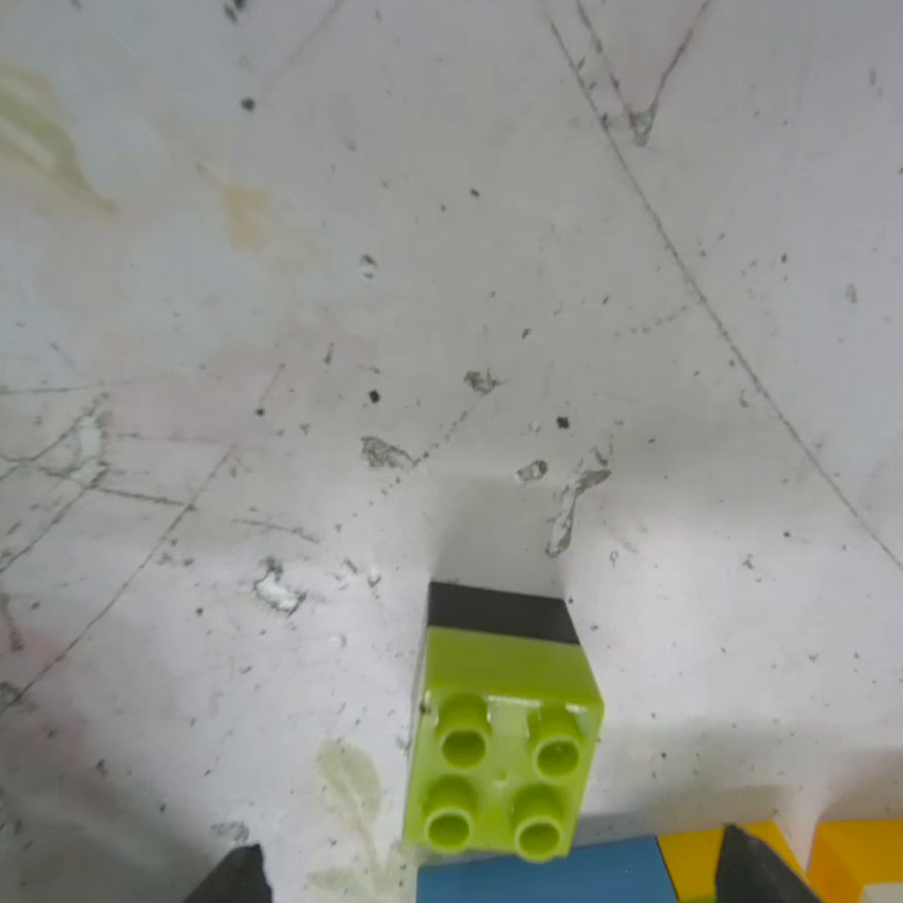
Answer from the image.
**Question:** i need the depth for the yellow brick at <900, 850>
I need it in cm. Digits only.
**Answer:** 16.3

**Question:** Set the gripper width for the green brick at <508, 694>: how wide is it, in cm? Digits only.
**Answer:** 3.1

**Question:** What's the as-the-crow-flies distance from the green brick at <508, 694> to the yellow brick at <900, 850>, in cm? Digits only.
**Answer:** 12.9

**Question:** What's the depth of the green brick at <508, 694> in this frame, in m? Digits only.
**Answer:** 0.107

